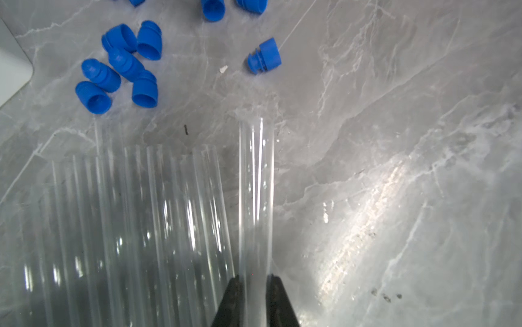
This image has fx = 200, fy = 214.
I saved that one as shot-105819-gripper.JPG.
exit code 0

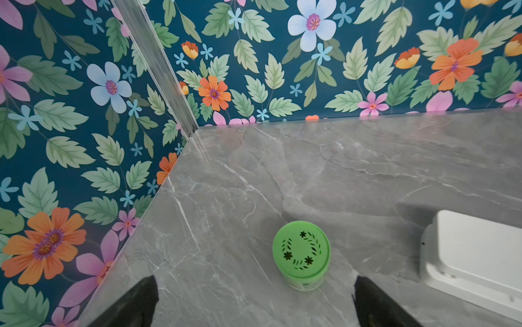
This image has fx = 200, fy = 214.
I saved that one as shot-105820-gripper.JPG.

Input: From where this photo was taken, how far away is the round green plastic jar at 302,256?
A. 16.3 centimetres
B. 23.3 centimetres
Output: B.
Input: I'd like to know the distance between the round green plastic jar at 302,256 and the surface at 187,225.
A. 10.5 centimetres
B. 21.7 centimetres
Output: B.
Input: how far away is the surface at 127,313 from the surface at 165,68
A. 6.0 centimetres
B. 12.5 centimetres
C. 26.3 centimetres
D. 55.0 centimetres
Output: D.
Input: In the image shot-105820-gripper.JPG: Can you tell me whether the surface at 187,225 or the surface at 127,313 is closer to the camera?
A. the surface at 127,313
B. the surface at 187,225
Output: A.
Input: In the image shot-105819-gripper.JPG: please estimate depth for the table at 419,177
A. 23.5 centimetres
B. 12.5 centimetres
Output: B.
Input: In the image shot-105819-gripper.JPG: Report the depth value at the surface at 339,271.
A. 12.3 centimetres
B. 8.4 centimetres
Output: A.
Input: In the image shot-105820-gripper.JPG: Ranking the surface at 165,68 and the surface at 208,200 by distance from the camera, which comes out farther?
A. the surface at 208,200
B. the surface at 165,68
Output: B.
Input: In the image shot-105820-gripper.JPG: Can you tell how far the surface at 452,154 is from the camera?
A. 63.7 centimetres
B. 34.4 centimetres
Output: B.
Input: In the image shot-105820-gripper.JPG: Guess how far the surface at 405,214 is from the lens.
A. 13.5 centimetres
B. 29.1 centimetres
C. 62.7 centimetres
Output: B.
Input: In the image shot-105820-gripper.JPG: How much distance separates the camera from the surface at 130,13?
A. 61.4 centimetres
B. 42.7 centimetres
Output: B.
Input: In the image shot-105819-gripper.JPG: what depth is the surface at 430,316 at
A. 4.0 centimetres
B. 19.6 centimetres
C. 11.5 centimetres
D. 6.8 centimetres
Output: C.
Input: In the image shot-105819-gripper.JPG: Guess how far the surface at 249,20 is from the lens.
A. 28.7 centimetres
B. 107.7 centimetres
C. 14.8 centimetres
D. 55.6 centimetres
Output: C.
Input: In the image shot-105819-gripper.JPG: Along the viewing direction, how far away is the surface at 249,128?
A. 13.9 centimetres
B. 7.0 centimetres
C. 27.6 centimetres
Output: A.
